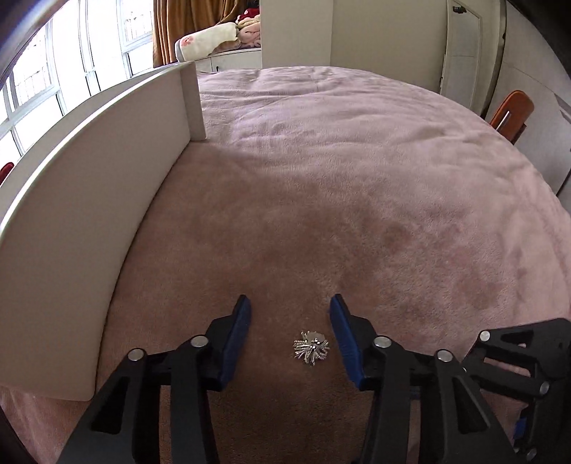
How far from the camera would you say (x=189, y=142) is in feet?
0.737

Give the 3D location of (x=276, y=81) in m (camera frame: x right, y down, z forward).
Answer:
(-0.028, -0.390, 0.413)

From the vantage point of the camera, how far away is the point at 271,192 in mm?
172

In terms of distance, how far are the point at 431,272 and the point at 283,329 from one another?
0.119 meters

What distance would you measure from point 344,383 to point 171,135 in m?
0.246

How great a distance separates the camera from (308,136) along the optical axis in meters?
0.233

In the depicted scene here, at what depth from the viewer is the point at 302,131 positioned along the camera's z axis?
0.241 metres

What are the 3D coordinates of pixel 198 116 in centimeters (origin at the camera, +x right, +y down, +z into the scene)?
(-10.1, -14.8, 20.3)

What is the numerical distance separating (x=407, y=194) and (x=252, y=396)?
0.669ft

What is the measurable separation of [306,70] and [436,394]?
748 millimetres

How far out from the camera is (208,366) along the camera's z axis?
0.222 feet

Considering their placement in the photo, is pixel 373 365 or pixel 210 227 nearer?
pixel 373 365

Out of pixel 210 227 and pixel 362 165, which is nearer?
pixel 210 227

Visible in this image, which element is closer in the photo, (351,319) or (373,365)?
(373,365)

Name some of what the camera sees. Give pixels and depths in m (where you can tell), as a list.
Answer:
- white tray (106, 171): 0.096 m
- pink bedspread (357, 178): 0.189 m
- small silver starburst brooch (310, 352): 0.110 m
- orange chair (510, 114)

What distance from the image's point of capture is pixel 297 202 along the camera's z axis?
6.56 inches

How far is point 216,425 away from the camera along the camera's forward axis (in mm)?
81

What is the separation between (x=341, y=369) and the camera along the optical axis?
10.7 cm
